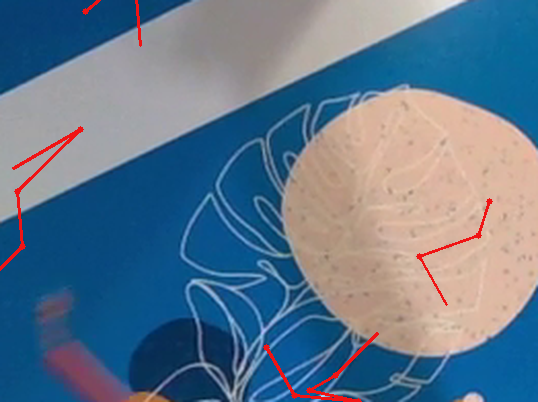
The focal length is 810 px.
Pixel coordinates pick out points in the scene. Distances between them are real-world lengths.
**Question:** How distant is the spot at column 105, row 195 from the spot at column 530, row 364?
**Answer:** 40.7 cm

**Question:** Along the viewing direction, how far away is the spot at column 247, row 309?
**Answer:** 72.4 cm

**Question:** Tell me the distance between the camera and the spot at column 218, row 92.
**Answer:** 74.9 cm

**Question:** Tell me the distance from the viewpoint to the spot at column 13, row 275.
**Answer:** 73.6 cm

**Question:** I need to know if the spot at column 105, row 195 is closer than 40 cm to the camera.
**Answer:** No

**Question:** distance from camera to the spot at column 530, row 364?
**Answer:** 70.8 cm

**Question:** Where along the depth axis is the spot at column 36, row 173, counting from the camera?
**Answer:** 74.7 cm

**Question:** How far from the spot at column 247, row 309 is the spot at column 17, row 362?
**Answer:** 21.9 cm

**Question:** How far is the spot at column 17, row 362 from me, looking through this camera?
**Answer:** 72.5 cm

